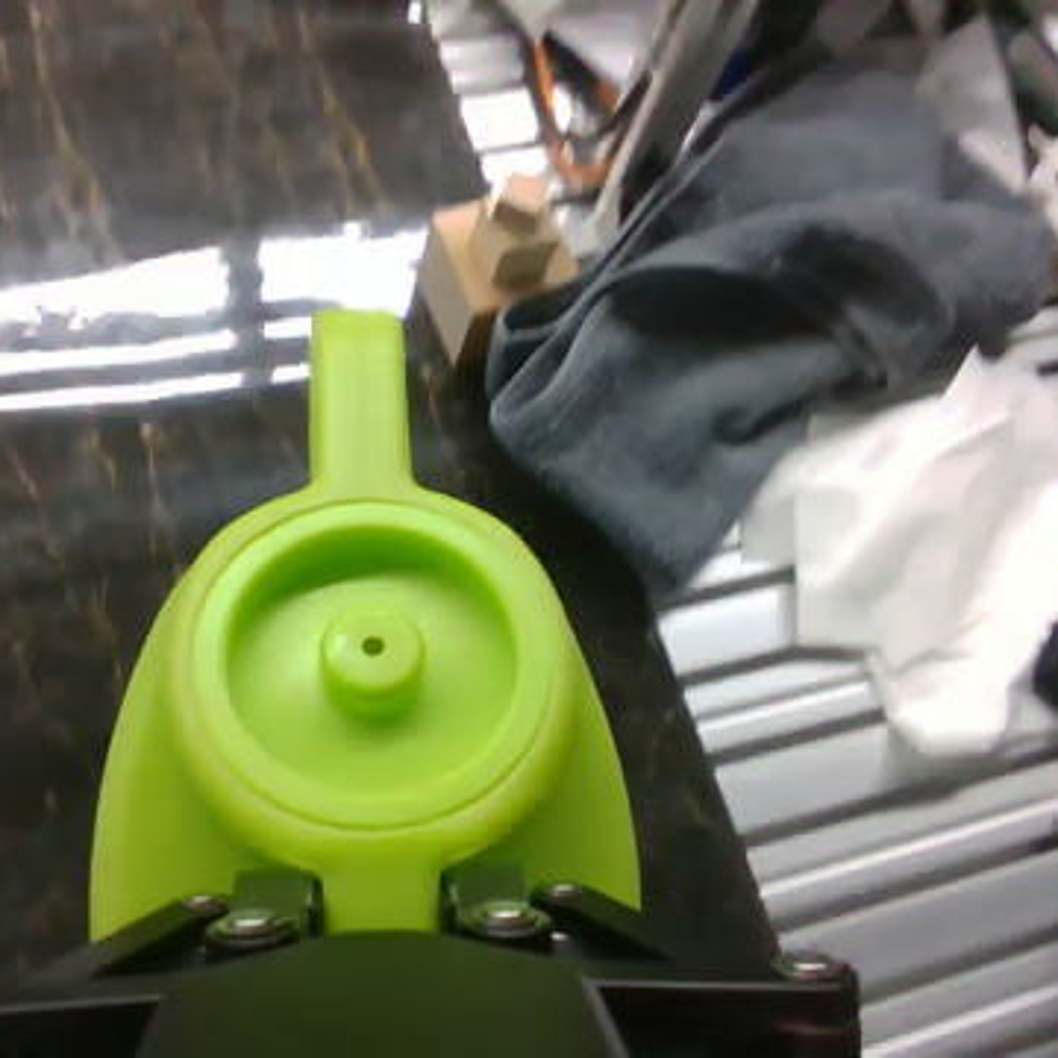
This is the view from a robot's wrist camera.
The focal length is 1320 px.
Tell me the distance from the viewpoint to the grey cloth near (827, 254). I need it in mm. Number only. 648
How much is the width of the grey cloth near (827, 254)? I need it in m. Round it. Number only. 0.14
